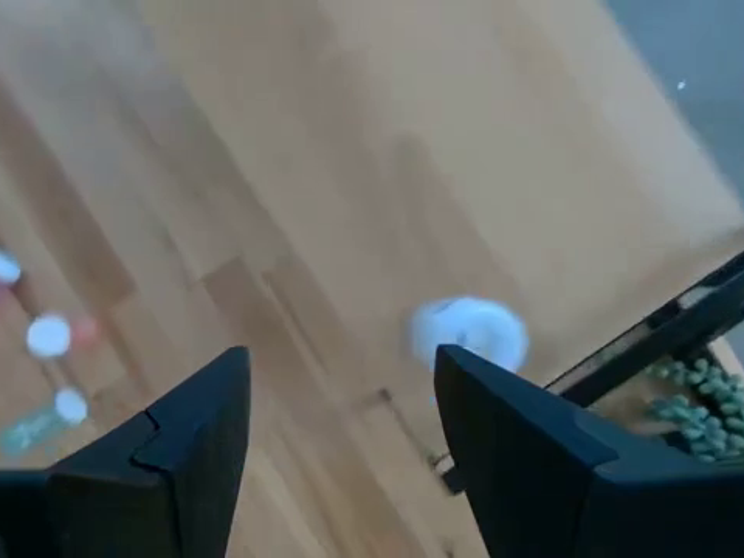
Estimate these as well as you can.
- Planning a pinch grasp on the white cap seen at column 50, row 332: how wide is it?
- 27 millimeters
